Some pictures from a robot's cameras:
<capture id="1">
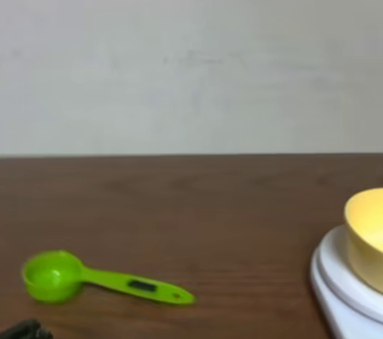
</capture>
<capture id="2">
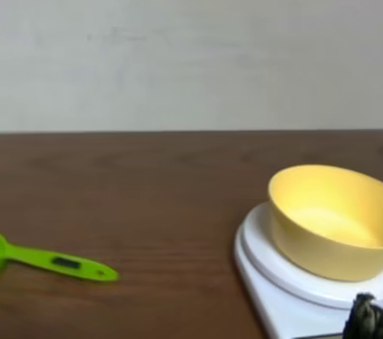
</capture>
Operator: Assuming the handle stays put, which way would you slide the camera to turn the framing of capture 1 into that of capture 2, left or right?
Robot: Right.
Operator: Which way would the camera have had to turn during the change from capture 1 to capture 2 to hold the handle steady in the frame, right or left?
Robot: Left.
